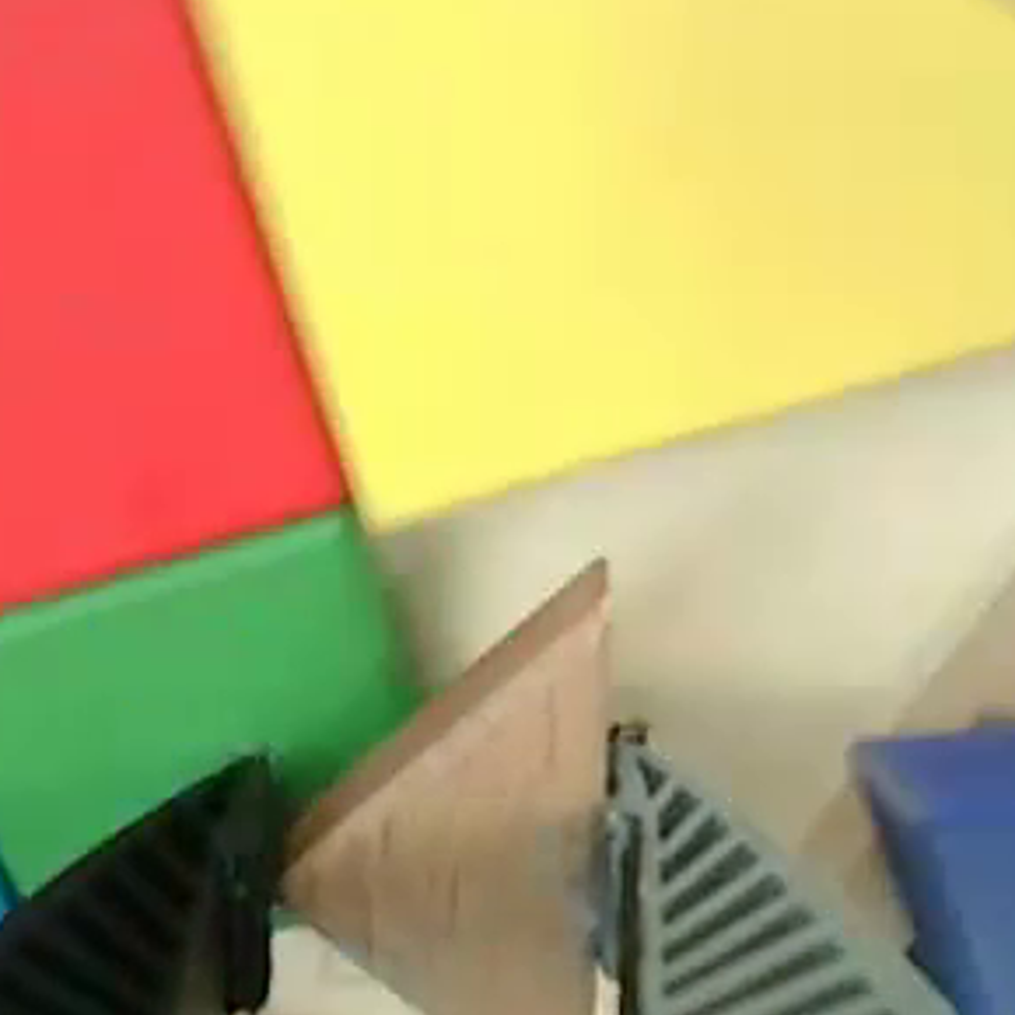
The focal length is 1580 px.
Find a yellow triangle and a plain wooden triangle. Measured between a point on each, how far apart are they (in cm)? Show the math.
Yellow triangle: at (642, 145), depth ≈ 10.0 cm
Plain wooden triangle: at (439, 862), depth ≈ 11.5 cm
Gap in the image plane ≈ 5.0 cm
Depth gap = 11.5 − 10.0 = 1.5 cm
Total distance = √(gap in the image plane² + depth gap²) = √(5.0² + 1.5²) = 5.2 cm
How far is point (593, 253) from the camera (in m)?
0.103
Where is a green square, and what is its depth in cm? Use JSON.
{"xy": [82, 705], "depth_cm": 11.8}
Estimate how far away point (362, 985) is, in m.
0.142
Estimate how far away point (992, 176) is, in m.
0.102
